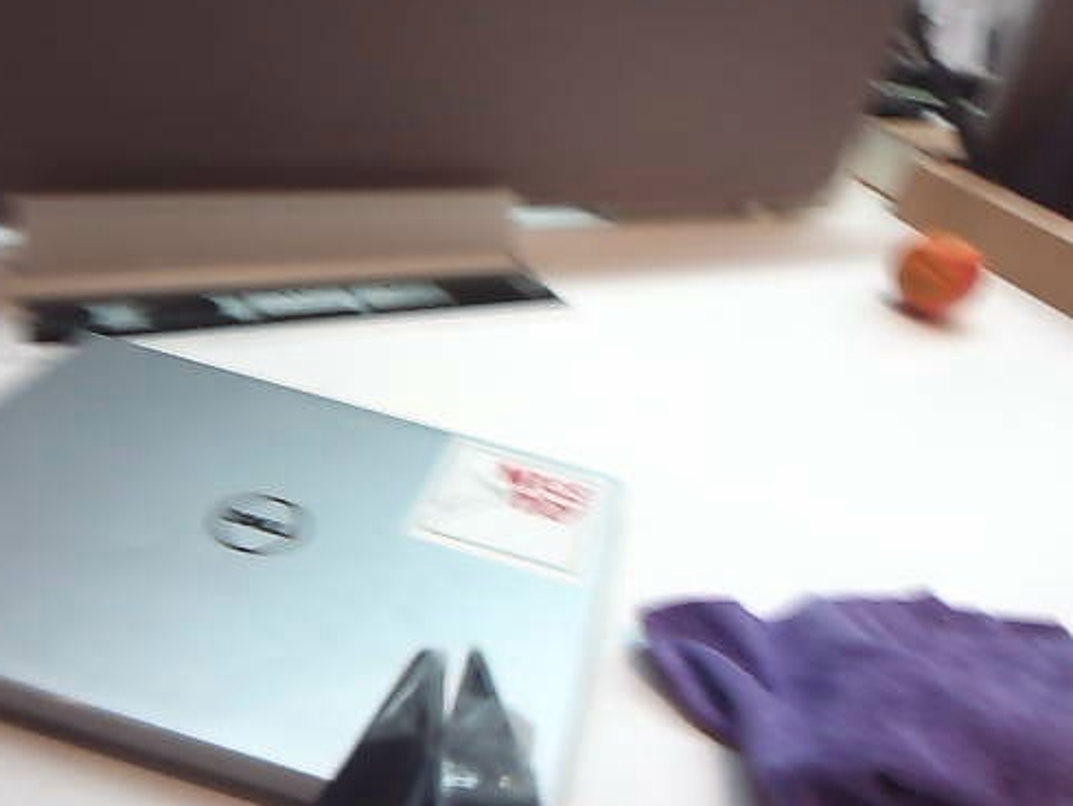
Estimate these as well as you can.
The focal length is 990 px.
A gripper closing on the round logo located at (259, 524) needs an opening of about 5 cm.
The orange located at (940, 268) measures 7 cm across.
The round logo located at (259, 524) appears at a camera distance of 47 cm.
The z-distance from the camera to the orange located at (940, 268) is 87 cm.
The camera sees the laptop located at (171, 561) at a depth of 43 cm.
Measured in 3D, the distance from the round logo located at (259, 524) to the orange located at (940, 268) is 64 cm.
